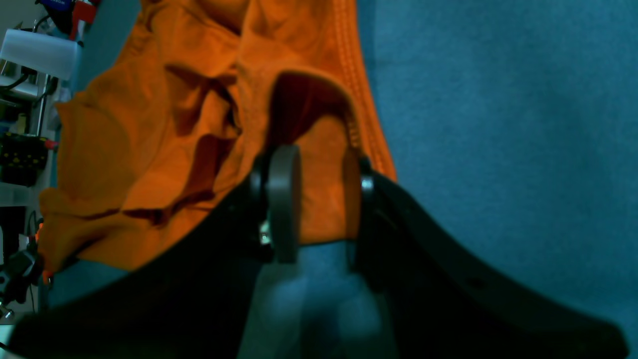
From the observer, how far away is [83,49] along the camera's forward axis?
0.455 metres

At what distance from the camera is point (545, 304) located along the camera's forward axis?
48 mm

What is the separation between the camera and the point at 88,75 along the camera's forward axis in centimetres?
40.8

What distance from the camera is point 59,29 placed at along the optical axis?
529 mm

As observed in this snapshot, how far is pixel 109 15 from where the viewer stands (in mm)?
384
